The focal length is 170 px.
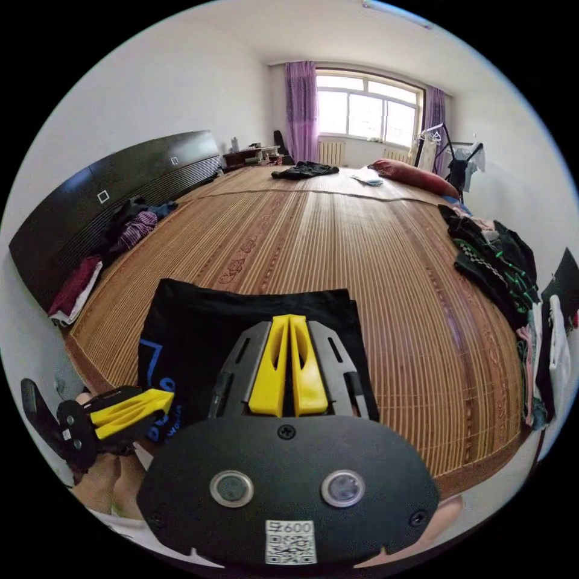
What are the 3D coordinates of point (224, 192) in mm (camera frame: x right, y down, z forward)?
(-449, -740, 1037)

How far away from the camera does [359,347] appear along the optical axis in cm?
31.3

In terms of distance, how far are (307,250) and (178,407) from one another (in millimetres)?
527

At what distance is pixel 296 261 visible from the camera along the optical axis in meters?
0.50

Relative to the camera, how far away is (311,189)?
3.027 ft

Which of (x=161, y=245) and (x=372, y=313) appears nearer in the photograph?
(x=372, y=313)

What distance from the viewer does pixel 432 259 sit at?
0.46 meters

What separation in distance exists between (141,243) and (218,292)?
72.0 centimetres

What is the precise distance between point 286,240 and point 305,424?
57.1 centimetres

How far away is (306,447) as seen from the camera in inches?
1.52

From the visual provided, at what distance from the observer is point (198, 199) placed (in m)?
1.00

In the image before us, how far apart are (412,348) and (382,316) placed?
10.3 centimetres

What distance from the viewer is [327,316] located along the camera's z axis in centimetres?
35.5

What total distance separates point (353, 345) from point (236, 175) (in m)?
1.92

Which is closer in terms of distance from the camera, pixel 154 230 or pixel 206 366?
pixel 206 366

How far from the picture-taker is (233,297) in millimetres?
397

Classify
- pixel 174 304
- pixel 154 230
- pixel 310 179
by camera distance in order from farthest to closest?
pixel 310 179 > pixel 154 230 > pixel 174 304

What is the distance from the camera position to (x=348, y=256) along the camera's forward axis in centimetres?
50.5

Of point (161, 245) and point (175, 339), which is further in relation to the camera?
point (161, 245)

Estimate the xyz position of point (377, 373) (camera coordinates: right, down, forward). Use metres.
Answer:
(0.177, 0.150, 0.283)

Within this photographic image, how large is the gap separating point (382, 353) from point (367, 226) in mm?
529

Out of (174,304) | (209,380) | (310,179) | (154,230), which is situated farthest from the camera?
(310,179)

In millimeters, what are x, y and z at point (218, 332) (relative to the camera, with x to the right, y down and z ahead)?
(-141, 76, 329)
